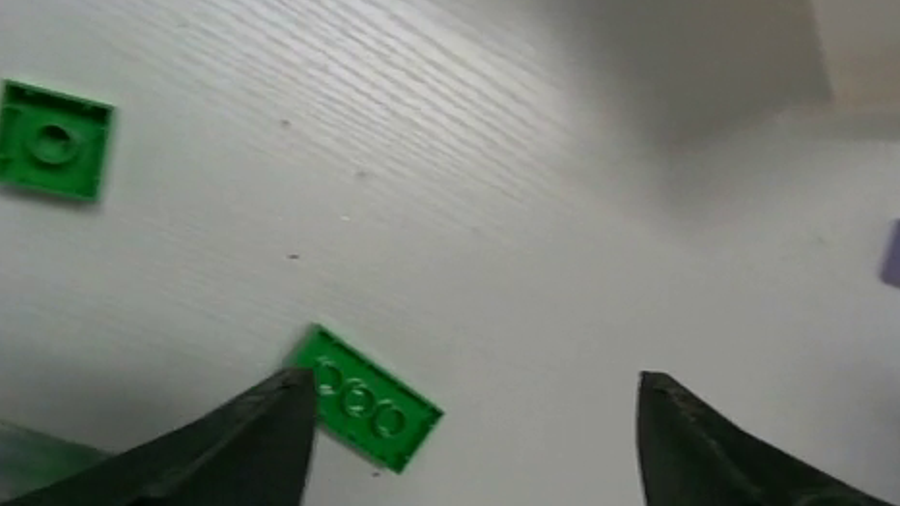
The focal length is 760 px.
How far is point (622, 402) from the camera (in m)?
0.359
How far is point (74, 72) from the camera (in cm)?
25.5
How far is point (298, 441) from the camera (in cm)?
13.8
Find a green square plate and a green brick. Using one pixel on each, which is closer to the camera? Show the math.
Green square plate: at (51, 140), depth ≈ 23.9 cm
Green brick: at (367, 396), depth ≈ 30.4 cm
Comparison: 23.9 < 30.4
Answer: green square plate
